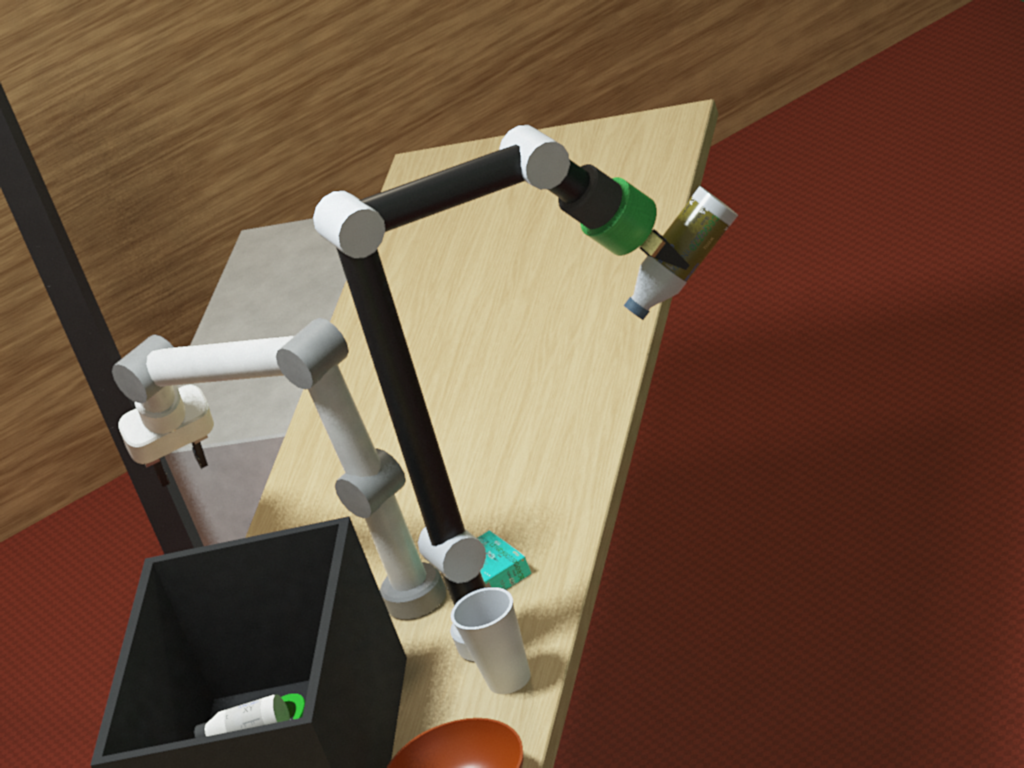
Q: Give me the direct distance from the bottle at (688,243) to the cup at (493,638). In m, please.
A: Approximately 0.52 metres.
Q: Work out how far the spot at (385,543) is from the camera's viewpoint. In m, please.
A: Approximately 4.14 metres.
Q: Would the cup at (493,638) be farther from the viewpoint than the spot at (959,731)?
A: No.
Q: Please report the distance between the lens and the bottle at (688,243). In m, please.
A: Approximately 4.00 metres.
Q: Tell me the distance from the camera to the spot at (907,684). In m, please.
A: Approximately 5.23 metres.
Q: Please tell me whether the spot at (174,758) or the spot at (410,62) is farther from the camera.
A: The spot at (410,62).
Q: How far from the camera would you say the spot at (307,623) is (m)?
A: Approximately 4.09 metres.
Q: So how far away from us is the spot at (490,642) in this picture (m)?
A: Approximately 3.95 metres.
